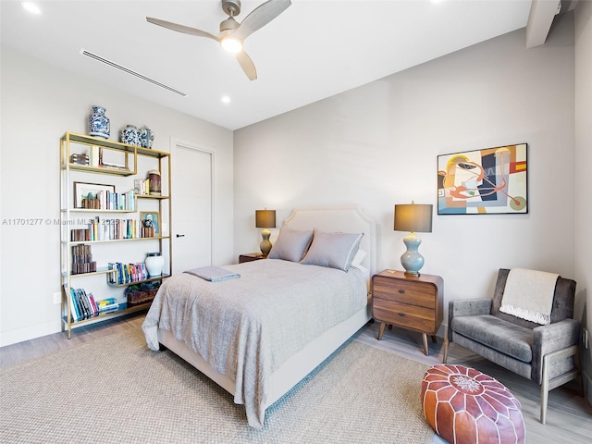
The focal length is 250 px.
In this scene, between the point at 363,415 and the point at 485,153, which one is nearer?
the point at 363,415

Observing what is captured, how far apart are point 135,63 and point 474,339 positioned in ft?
13.7

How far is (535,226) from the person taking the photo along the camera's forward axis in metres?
2.20

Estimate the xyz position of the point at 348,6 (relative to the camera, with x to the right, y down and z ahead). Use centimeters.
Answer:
(42, -173, 201)

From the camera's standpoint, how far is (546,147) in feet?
7.05

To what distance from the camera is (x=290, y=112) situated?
4004 millimetres

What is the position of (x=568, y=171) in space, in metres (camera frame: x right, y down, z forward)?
(2.23, -0.41, 2.06)

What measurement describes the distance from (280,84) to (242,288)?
261 centimetres

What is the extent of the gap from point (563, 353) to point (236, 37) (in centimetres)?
317

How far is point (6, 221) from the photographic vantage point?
2553 millimetres

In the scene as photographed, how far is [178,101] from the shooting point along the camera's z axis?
3.67m

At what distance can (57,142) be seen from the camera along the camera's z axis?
113 inches

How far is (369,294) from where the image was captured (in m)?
2.87

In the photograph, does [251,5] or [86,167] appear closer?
[251,5]

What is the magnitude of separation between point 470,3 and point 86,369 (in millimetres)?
4329

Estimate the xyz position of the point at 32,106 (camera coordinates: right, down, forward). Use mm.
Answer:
(-2836, -1241, 2705)

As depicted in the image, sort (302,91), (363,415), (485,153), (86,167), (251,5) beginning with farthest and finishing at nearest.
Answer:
(302,91) > (86,167) > (485,153) > (251,5) > (363,415)

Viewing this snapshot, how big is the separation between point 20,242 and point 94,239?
611 mm

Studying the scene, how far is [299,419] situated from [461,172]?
8.49 ft

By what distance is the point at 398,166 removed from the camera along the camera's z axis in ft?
9.73

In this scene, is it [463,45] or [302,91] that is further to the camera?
[302,91]

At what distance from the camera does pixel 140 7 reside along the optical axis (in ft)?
6.69

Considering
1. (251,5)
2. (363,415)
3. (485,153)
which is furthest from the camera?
(485,153)
